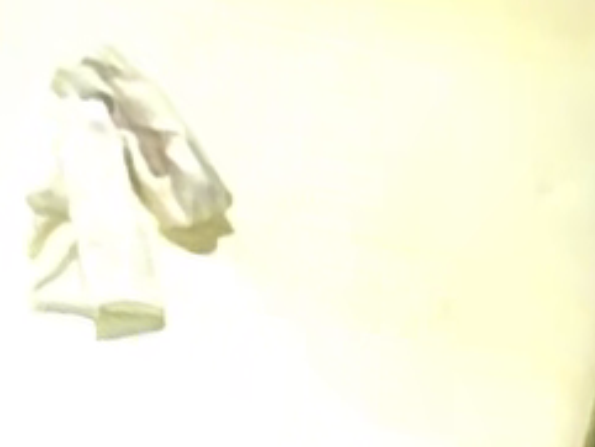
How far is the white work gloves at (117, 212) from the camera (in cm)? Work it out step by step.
Endpoints: (106, 49), (106, 340)
True size ≈ 11.8 cm
Size in the image = 340 - 49 = 291 px
Focal length ≈ 1630 px
Distance = focal length * true size / size in the image = 1630 * 11.8 / 291 = 66.1 cm
